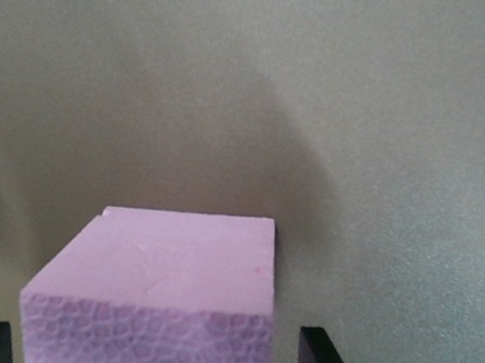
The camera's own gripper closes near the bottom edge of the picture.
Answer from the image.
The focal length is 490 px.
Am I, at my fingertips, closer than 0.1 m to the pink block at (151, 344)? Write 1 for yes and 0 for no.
1
